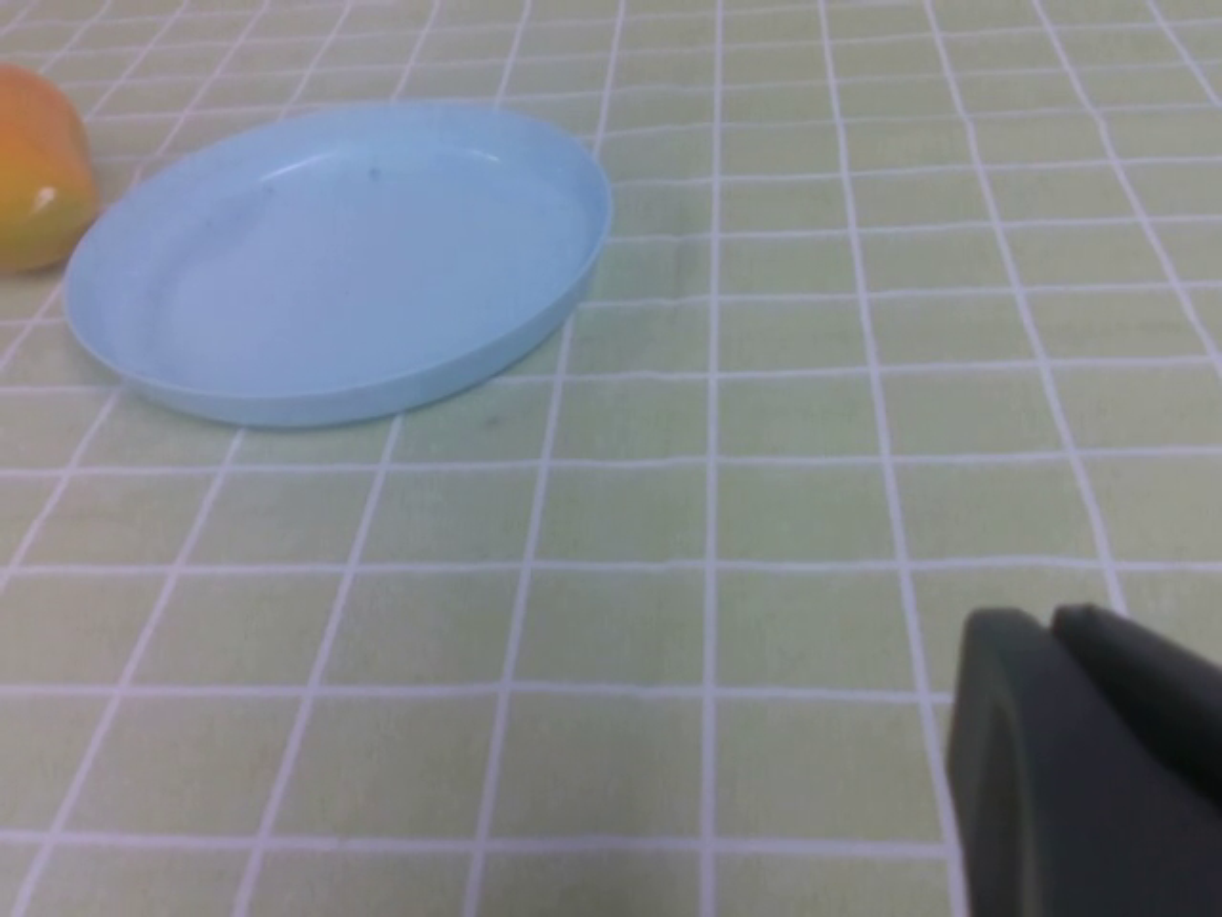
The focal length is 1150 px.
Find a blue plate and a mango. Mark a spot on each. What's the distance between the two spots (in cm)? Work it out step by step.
Blue plate: pixel (340, 266), depth ~ 43.7 cm
Mango: pixel (48, 190), depth ~ 43.6 cm
Offset in the image plane ~ 11.2 cm
Depth offset = 43.7 - 43.6 = 0.1 cm
Straight-line distance = sqrt(offset in the image plane**2 + depth offset**2) = sqrt(11.2**2 + 0.1**2) = 11.2 cm
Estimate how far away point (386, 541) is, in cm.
32.8
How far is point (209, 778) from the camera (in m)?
0.27
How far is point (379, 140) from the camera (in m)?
0.49
